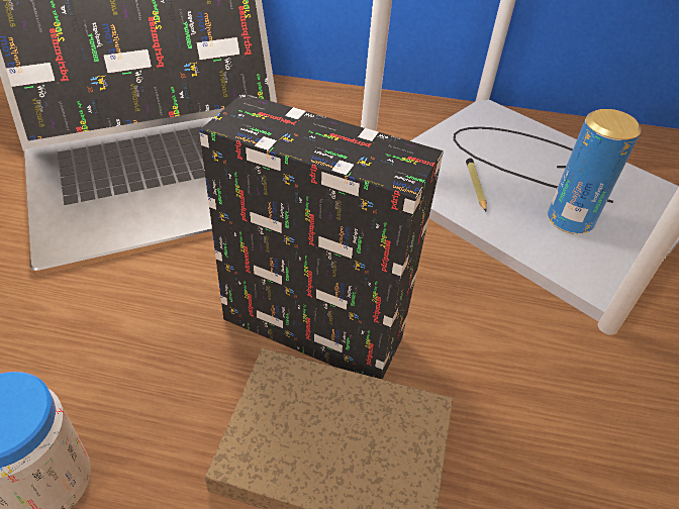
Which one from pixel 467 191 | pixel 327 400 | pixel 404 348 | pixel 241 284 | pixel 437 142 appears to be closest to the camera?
pixel 327 400

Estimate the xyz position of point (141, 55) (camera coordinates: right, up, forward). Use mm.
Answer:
(-260, 262, 756)

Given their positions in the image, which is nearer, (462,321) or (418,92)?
(462,321)

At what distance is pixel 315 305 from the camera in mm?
495

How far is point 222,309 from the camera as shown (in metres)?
0.562

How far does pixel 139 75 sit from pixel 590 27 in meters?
0.608

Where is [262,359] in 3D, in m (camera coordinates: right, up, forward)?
(-0.068, -0.092, 0.512)

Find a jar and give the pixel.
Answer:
(16,443)

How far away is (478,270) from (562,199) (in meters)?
0.122

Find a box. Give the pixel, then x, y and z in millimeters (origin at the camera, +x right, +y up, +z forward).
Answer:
(330, 440), at (-7, -148, 461)

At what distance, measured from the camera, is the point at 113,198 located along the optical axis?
2.221 ft

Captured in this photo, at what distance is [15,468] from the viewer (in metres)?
0.367

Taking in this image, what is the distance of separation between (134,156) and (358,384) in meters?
0.435

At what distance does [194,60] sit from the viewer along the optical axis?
782mm

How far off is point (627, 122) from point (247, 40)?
0.492 meters

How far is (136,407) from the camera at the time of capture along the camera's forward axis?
50.0 centimetres

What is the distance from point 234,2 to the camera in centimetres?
78.0

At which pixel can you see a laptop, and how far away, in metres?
(120, 115), 0.767 metres

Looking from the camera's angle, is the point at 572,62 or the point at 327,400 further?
the point at 572,62

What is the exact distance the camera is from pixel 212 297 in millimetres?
594
